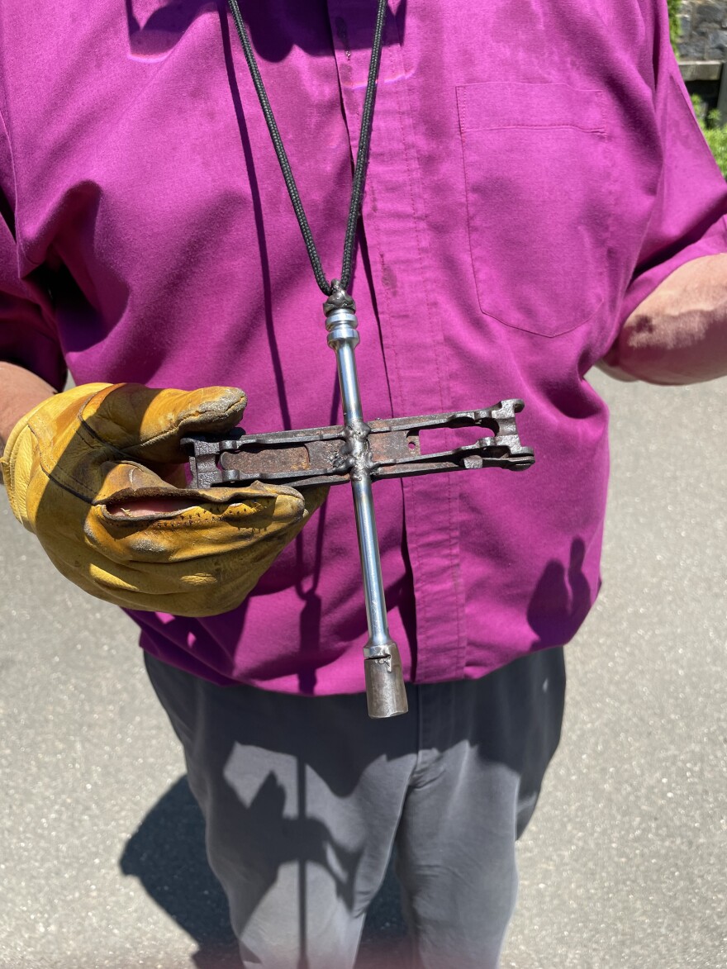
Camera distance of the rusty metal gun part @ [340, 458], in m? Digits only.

0.718

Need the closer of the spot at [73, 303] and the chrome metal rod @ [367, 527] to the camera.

chrome metal rod @ [367, 527]

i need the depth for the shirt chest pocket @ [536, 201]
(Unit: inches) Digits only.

31.7

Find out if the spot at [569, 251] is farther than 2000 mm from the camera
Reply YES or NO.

NO

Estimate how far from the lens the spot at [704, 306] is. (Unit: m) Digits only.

0.888

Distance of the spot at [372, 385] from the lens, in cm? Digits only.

79.4

